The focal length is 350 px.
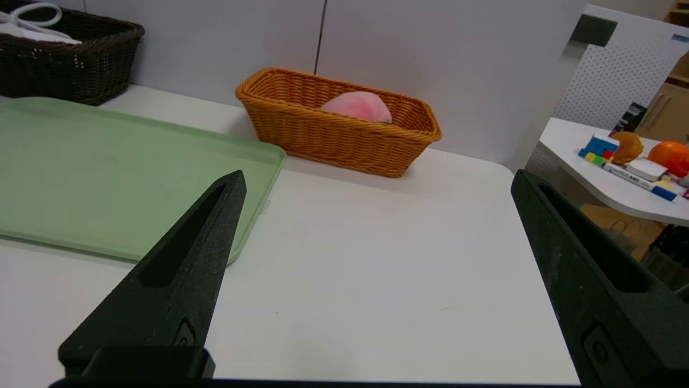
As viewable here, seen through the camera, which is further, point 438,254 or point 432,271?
point 438,254

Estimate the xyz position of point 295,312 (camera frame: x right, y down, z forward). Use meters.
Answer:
(-0.042, 0.094, 0.283)

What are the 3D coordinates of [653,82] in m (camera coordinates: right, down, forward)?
(1.142, -0.425, 1.293)

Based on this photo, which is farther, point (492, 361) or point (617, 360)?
point (492, 361)

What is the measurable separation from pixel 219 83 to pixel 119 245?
420mm

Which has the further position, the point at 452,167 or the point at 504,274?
the point at 452,167

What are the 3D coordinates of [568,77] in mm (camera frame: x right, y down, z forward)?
(383, -205, 600)

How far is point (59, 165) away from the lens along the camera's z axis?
379 mm

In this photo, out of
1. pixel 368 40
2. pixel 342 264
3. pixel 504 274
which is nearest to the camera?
pixel 342 264

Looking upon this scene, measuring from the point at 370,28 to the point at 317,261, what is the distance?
16.62 inches

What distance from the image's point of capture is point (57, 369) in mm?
213

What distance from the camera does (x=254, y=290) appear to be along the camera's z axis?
0.29 m

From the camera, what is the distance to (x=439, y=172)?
0.58 metres

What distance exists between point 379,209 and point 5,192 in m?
0.38

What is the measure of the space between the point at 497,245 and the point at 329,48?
417 millimetres

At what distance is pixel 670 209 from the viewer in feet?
2.19

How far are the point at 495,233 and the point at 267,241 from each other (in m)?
0.29

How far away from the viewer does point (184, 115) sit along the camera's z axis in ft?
1.88

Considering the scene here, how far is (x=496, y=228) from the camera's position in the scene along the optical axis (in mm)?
462

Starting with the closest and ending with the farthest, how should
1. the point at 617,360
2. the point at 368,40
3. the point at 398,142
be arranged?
the point at 617,360, the point at 398,142, the point at 368,40

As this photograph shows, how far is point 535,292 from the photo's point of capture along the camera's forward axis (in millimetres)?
365

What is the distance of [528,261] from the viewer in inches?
16.26

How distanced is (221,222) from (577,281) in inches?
3.65
